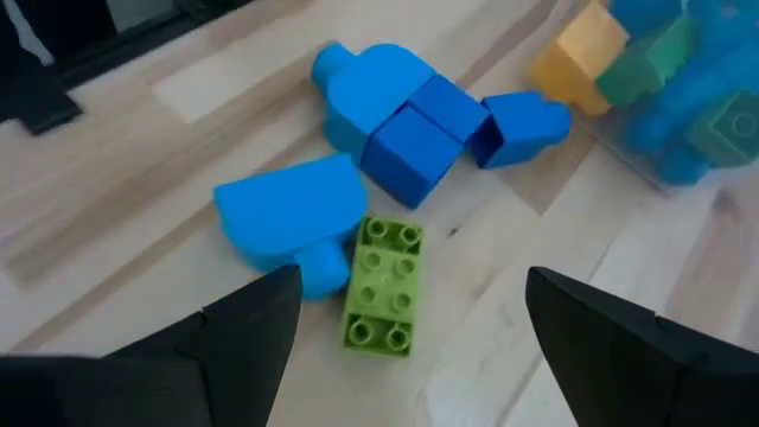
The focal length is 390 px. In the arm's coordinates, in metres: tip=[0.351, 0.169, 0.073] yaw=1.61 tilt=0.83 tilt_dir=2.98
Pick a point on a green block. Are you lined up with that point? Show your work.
Green block: at (384, 282)
Where the gripper would land if it went straight down: (371, 322)
Gap right in the image ~ 0.006 m
Gap up in the image ~ 0.018 m
Image right, in the arm's axes = (cos(yaw), sin(yaw)) = (cos(1.61), sin(1.61)) = (-0.039, 0.999)
Image up, in the arm's axes = (-sin(yaw), cos(yaw)) = (-0.999, -0.039)
Move = gap right * image right + gap up * image up = 0.006 * (-0.039, 0.999) + 0.018 * (-0.999, -0.039) = (-0.018, 0.005) m
Goal = tip + move = (0.351, 0.169) + (-0.018, 0.005) = (0.333, 0.174) m
Distance to move = sqrt((-0.018)**2 + 0.005**2) = 0.019 m
Lined up (within 0.02 m)? 0.019 < 0.02, so yes
